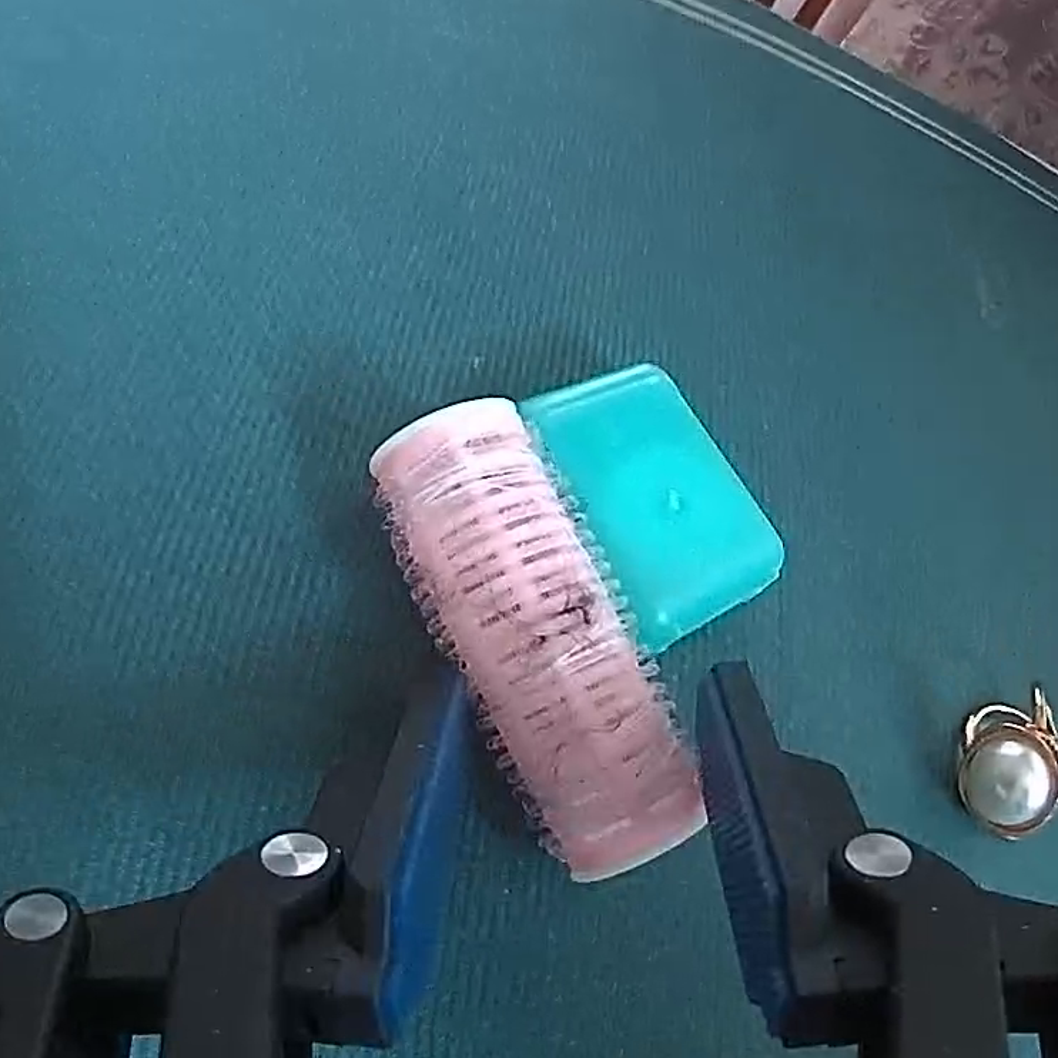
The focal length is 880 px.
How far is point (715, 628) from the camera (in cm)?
16.5
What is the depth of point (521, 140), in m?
0.221
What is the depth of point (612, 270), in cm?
20.8
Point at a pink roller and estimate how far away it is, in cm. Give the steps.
Pixel: (506, 583)
Edges: (423, 418), (649, 859)
Apparent span = sqrt((649 - 423)^2 + (859 - 418)^2) = 496 px
Physical span: about 7.2 cm
Depth = focal length * physical span / apparent span = 880 * 7.2 / 496 = 12.8 cm
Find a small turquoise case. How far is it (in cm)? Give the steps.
Pixel: (665, 506)
Edges: (600, 378), (720, 612)
Apparent span = sqrt((720 - 600)^2 + (612 - 378)^2) = 263 px
Physical span: about 4.8 cm
Depth = focal length * physical span / apparent span = 880 * 4.8 / 263 = 16.1 cm
